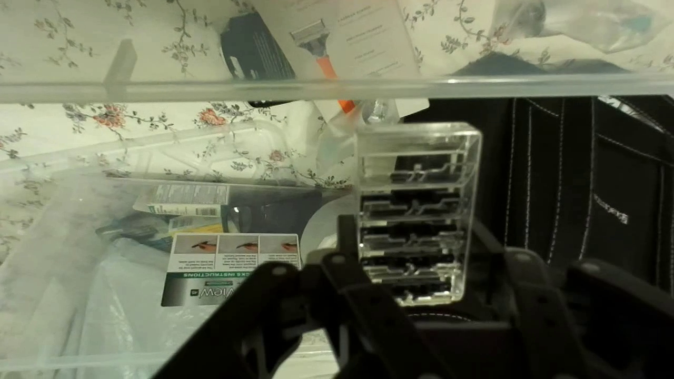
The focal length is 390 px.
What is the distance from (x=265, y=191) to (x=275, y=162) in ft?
0.17

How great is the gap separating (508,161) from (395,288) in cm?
30.2

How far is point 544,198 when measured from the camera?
1.290 feet

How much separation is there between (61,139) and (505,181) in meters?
0.53

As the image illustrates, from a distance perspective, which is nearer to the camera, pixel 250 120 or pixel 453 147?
pixel 453 147

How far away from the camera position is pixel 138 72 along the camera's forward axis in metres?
0.42

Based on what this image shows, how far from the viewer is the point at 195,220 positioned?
53.7cm

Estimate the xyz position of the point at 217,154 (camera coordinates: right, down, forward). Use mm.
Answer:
(-167, -52, 529)

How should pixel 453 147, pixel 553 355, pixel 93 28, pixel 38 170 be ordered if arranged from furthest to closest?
pixel 38 170 → pixel 93 28 → pixel 453 147 → pixel 553 355

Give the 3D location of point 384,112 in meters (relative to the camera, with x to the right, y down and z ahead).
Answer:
(0.043, -0.077, 0.376)

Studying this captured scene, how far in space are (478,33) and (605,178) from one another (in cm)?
22.3

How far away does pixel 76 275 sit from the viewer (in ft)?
1.76

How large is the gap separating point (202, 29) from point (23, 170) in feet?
1.10

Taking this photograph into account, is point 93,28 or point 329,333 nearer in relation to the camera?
point 329,333

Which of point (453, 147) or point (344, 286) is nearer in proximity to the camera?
point (344, 286)

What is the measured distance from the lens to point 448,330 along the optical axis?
3.75 inches

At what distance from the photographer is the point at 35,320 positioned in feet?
1.56

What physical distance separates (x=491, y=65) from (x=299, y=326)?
0.41 metres

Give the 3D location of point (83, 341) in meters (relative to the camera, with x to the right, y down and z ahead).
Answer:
(-0.342, 0.199, 0.517)

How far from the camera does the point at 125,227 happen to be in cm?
56.3

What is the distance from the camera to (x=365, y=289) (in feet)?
0.33

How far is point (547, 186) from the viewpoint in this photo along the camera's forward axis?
39.8 centimetres

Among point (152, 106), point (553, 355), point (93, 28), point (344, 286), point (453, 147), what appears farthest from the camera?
point (152, 106)
